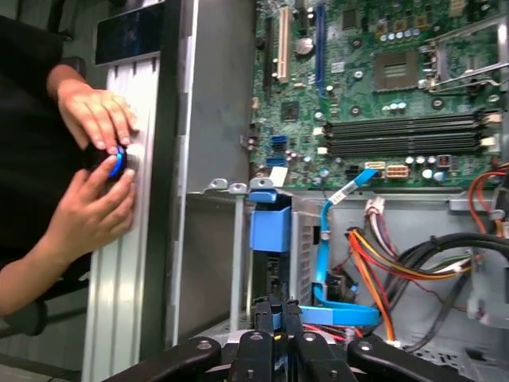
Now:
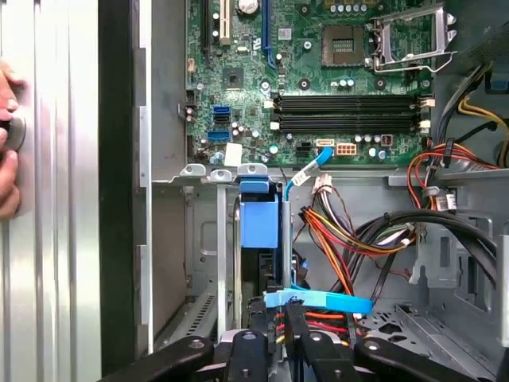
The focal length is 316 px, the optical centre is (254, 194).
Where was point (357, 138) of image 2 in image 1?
[408, 160]
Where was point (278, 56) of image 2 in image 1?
[329, 88]
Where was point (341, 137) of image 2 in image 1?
[394, 159]
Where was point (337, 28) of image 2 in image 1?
[389, 55]
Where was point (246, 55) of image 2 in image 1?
[302, 90]
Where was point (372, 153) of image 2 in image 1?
[427, 175]
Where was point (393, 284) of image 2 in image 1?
[463, 324]
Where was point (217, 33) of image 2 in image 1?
[276, 74]
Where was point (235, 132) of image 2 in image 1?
[289, 158]
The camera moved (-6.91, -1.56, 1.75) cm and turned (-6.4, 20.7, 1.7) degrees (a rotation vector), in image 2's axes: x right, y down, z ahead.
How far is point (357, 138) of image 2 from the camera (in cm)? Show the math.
Match in image 1: (408, 160)
Lens distortion: small
Without the rotation = (408, 160) rotated by (6.4, -20.7, -1.7) degrees = (283, 126)
Disparity in x = 283 - 357 = -74 px
Pixels from centre = 283 - 254 = 29 px
Depth = (focal length × move right - pixels from centre × move ahead) / disparity = (316 × (-6.91) - 29 × 1.75) / (-74) = (-2183.56 - 50.75) / (-74) = -2234.31 / (-74) = 30.2 cm
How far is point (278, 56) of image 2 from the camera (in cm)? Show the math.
Match in image 1: (329, 88)
Lens distortion: small
Without the rotation = (329, 88) rotated by (6.4, -20.7, -1.7) degrees = (210, 49)
Disparity in x = 210 - 278 = -68 px
Pixels from centre = 210 - 254 = -44 px
Depth = (focal length × move right - pixels from centre × move ahead) / disparity = (316 × (-6.91) - (-44) × 1.75) / (-68) = (-2183.56 - (-77)) / (-68) = -2106.56 / (-68) = 31.0 cm
